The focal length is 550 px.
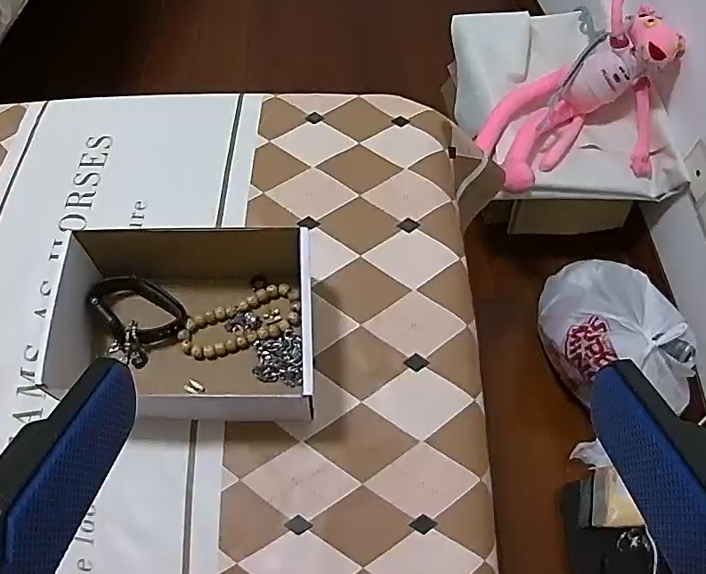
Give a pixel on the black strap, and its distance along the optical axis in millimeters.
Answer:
[139,309], 413 millimeters

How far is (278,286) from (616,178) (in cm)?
64.2

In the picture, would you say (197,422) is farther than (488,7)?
No

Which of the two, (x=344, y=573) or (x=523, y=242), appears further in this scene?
(x=523, y=242)

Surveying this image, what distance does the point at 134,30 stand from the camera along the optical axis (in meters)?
1.228

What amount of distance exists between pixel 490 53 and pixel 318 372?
0.766m

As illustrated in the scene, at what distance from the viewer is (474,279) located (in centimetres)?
94.0

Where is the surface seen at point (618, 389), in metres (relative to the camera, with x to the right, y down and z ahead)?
(0.052, 0.022, 0.099)

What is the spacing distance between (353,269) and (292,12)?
3.577ft

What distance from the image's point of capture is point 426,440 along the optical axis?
0.380 m

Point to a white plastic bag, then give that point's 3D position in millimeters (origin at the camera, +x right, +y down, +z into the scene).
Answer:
[616, 337], at (364, 79, 703)

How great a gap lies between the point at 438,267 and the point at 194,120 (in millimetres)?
275

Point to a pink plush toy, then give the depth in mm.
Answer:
(588, 79), 807 mm

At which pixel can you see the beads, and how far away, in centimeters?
(233, 323), 41.0 centimeters

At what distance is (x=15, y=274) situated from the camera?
422 mm

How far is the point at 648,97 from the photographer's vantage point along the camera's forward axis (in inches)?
30.53

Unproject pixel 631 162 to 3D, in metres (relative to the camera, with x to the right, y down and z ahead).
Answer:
(0.465, -0.194, 0.815)

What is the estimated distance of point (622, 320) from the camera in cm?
73.3

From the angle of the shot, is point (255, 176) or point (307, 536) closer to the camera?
point (307, 536)

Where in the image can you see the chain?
(278, 356)

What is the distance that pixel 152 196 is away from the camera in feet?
1.525

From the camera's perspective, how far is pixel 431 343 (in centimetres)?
41.3
